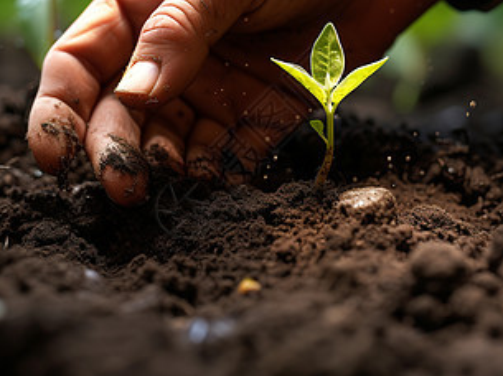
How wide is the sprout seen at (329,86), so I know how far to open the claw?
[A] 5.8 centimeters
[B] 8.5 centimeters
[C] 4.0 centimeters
C
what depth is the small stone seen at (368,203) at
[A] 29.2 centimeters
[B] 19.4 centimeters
A
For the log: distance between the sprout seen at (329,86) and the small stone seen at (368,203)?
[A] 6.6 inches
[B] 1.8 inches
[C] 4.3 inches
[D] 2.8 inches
B
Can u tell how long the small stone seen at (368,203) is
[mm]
20 millimeters.
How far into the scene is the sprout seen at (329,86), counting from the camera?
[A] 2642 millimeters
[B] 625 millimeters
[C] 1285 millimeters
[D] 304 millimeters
D
